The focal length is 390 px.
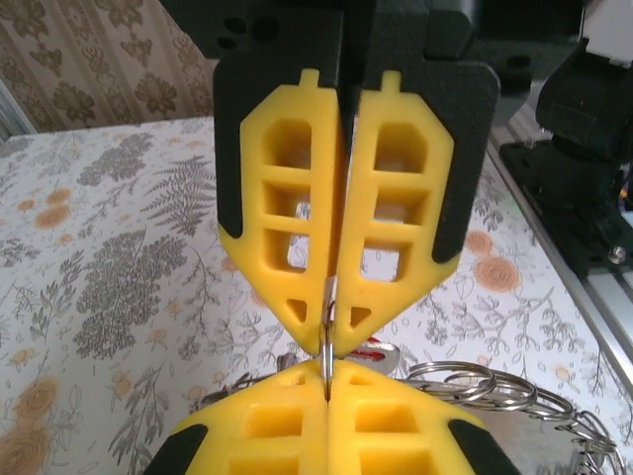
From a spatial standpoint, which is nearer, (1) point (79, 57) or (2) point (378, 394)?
(2) point (378, 394)

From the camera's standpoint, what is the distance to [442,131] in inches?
2.96

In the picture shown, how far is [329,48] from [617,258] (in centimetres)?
36.9

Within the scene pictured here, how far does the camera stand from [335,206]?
0.086 meters

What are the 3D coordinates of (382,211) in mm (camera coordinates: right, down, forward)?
(15, -6, 93)

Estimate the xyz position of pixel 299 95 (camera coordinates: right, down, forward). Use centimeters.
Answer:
(-0.4, -2.9, 7.8)

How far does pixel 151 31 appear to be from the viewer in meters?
0.563

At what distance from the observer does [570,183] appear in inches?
14.25

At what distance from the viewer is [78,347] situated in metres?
0.329

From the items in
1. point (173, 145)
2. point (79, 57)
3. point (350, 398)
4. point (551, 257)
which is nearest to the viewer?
point (350, 398)

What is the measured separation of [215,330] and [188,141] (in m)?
0.332

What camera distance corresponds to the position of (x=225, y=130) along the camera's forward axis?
0.270 ft

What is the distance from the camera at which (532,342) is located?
11.66 inches

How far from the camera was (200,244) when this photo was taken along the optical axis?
15.96 inches

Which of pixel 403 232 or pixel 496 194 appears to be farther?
pixel 496 194

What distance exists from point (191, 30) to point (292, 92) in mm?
40

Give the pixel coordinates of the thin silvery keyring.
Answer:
[328, 356]

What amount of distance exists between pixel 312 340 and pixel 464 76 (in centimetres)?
6.5
